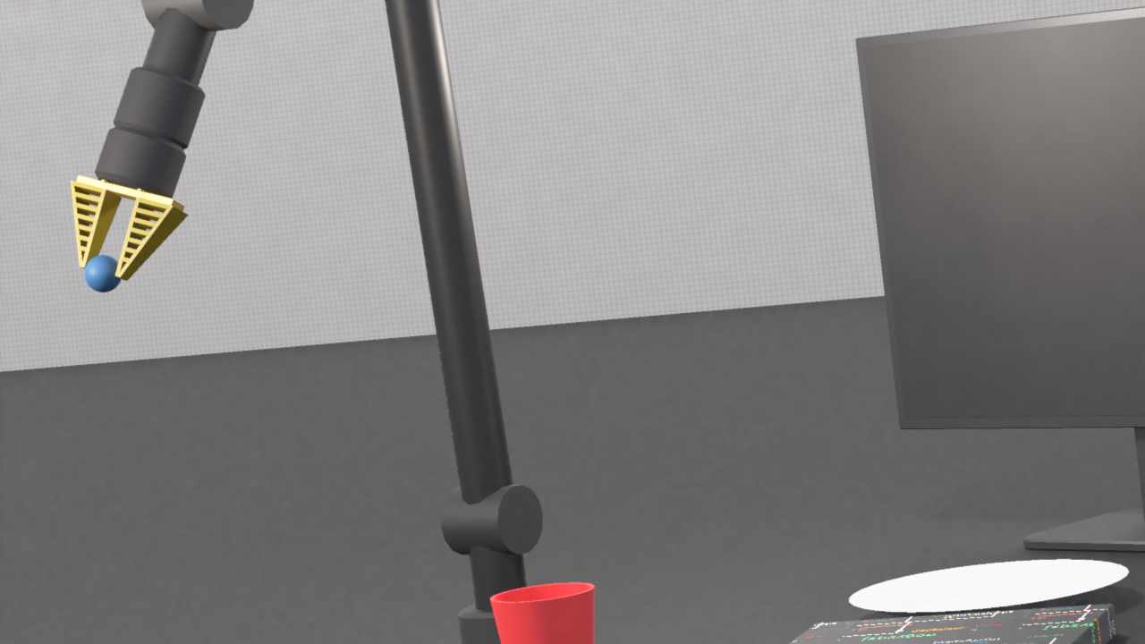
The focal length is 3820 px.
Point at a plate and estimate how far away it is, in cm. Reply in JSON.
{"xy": [990, 588], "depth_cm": 324.2}
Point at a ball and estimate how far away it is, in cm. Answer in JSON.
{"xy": [102, 274], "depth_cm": 293.4}
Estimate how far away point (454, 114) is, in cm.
323.9
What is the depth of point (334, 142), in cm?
696.4
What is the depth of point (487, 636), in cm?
325.5
